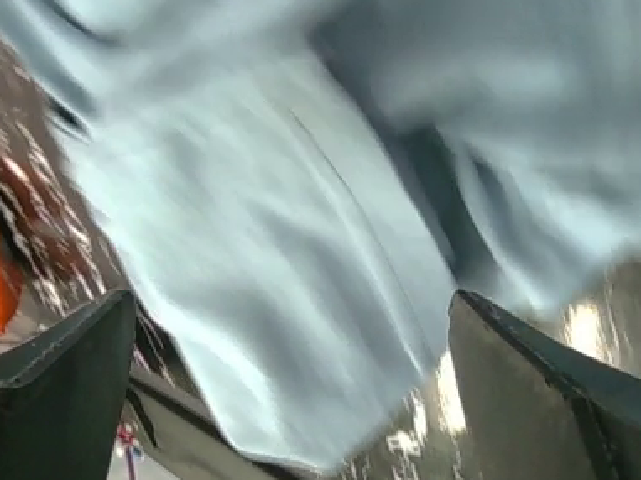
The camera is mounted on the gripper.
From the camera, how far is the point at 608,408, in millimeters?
83
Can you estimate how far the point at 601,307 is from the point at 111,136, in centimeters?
15.9
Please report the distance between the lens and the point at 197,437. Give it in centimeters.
54.2
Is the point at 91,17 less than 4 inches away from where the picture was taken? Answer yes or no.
no
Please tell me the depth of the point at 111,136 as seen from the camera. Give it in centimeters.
19.8
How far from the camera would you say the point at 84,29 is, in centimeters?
20.8
